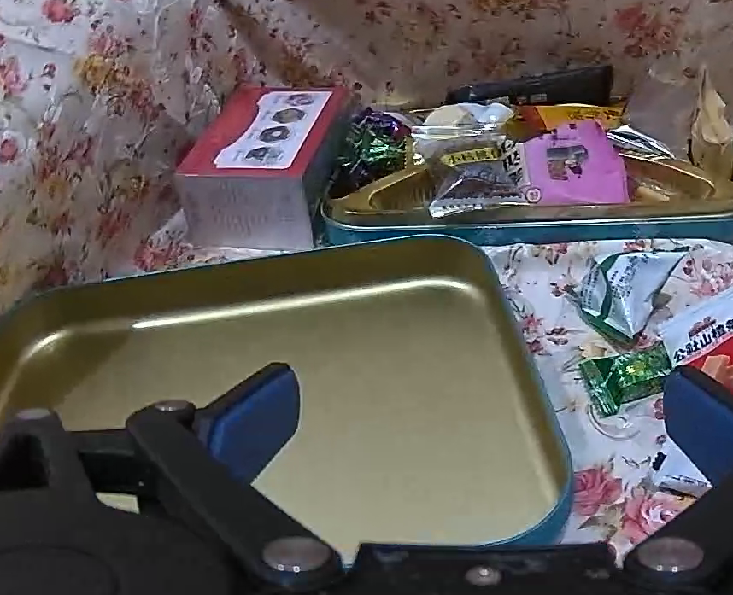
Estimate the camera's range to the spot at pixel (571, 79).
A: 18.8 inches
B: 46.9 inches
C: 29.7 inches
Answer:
A
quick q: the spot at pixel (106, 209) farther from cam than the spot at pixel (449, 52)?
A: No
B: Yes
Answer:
A
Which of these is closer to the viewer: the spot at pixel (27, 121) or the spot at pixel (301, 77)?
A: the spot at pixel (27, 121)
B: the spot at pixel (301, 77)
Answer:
A
